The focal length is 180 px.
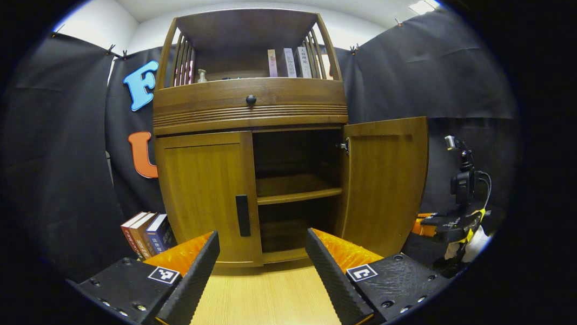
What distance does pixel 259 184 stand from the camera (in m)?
0.631

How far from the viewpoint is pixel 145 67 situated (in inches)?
24.05

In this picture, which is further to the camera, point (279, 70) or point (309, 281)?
point (279, 70)

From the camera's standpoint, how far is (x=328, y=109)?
46.3 centimetres

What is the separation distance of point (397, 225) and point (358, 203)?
14.9 cm

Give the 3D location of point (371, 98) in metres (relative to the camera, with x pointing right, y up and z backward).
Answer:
(0.592, 0.488, -1.026)

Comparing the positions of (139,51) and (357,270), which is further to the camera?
(139,51)

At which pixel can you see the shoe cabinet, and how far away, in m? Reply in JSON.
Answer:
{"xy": [251, 111], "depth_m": 0.416}

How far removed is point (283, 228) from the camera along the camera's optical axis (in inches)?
29.95

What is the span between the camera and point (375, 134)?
36.3cm

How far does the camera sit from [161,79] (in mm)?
353

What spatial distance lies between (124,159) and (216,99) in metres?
0.800

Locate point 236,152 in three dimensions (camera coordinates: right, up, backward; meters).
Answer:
(-0.132, 0.028, -0.422)

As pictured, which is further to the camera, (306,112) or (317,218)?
(317,218)

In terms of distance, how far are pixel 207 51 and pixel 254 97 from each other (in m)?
0.590

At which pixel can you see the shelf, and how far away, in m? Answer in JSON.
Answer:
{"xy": [298, 196], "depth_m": 0.496}

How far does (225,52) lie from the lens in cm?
67.6

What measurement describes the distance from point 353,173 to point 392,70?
2.977 feet

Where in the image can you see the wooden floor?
[267,306]

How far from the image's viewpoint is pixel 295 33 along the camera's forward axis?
583 millimetres
